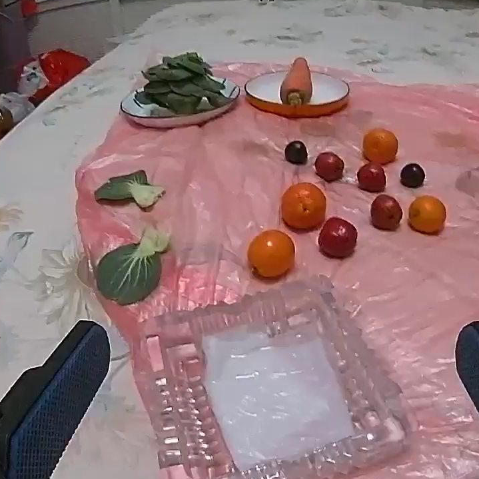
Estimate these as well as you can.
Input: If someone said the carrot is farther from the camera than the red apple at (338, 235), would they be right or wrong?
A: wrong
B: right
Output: B
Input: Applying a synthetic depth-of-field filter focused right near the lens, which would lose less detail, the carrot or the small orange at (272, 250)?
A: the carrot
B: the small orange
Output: B
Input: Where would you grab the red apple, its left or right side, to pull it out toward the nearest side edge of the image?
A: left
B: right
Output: B
